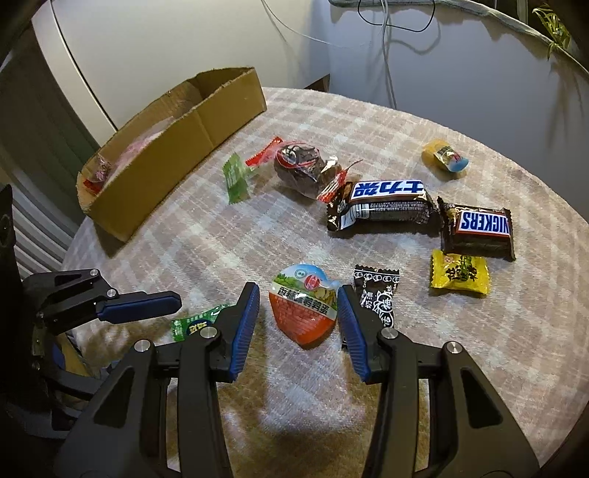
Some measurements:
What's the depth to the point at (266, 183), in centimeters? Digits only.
19.4

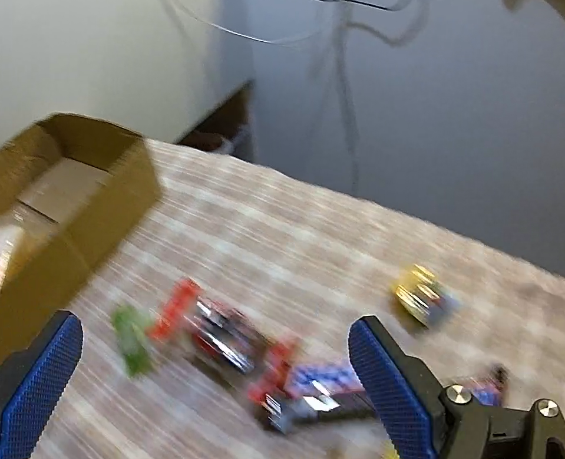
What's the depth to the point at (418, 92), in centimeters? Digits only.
58.2

